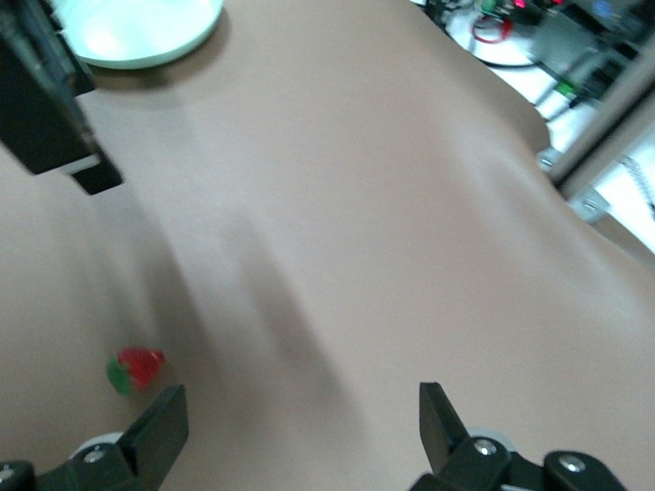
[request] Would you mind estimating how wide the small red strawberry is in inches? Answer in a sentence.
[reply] Edge to edge, the small red strawberry spans 1.4 inches.
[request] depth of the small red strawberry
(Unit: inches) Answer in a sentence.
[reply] The depth of the small red strawberry is 11.2 inches.
